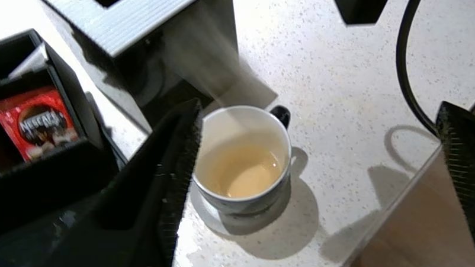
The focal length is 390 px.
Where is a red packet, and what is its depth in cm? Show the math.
Position in the image: (31, 113)
Endpoints: (8, 134), (64, 107)
Size in the image = sqrt((64 - 8)^2 + (134 - 107)^2) = 62 px
Actual size: about 6.1 cm
Depth = focal length * actual size / size in the image = 390 * 6.1 / 62 = 38.4 cm
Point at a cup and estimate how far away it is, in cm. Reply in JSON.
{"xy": [244, 132], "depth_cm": 36.2}
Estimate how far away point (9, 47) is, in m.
0.37
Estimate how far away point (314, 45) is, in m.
0.52
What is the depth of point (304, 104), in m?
0.47
